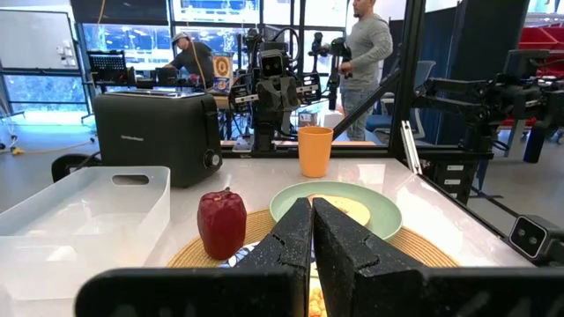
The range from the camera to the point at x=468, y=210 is 0.51 m.
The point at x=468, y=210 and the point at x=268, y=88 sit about 0.44 m from each other.
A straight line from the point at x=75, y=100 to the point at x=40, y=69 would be 0.61 m long.
